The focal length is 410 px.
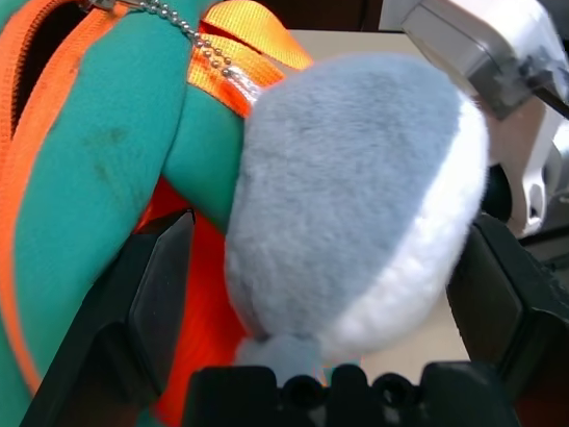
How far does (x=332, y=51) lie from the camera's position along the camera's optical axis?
63.5 cm

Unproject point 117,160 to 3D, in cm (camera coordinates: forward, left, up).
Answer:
(10.3, 4.2, 1.3)

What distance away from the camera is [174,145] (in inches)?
4.57

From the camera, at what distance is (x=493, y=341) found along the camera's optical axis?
8.4 cm

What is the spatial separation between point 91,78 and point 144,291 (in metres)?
0.062

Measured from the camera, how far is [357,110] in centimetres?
10.0

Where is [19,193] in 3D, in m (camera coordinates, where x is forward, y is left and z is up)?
(0.099, 0.065, 0.005)

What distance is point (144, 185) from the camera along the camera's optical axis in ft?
0.348

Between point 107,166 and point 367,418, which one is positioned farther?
point 107,166

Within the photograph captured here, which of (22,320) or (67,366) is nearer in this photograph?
(67,366)

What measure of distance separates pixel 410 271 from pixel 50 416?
0.222 ft

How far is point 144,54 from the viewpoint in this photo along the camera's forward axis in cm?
11.4

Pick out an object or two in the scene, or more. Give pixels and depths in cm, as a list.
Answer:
- teal strap (83, 180): 10.0 cm
- plush fish (354, 192): 9.2 cm

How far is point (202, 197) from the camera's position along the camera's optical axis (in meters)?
0.122

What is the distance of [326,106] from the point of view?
10.2 cm

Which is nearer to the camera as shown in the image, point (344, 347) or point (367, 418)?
point (367, 418)

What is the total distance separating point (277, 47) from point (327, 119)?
2.38 inches

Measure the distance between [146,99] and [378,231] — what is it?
7.1 centimetres
